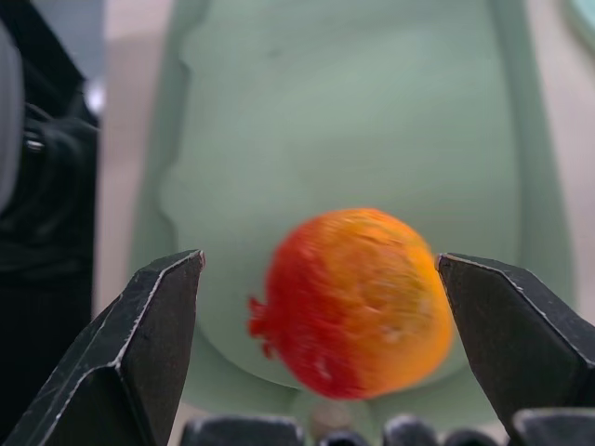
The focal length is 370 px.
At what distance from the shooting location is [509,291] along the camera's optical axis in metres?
0.07

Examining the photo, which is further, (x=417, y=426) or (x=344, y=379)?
(x=344, y=379)

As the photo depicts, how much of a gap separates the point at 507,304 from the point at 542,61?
6.56 inches

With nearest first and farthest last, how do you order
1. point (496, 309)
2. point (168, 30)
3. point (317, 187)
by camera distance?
point (496, 309)
point (317, 187)
point (168, 30)

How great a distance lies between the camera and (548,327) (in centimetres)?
6.2

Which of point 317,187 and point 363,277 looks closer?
point 363,277

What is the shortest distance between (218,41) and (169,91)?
0.138 feet

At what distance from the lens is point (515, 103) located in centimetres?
17.6

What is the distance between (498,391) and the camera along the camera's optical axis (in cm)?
7.6

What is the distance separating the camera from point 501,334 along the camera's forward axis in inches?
2.92

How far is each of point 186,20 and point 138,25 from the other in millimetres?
35

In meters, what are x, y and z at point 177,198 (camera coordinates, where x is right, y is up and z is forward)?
(-0.060, 0.012, 0.191)

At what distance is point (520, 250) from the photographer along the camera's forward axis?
0.16 metres

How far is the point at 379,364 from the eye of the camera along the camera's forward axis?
0.11m

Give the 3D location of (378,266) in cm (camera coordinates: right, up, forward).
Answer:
(2.7, -1.4, 11.5)

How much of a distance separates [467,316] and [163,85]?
0.667 ft

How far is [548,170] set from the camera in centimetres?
16.6

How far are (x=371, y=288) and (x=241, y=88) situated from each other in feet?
0.47

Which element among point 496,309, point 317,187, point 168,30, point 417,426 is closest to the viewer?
point 417,426

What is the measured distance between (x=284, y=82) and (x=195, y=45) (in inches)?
2.50

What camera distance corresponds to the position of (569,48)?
18.1 cm

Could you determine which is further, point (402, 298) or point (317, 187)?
point (317, 187)

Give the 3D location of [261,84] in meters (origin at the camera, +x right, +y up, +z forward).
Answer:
(-0.017, 0.078, 0.205)
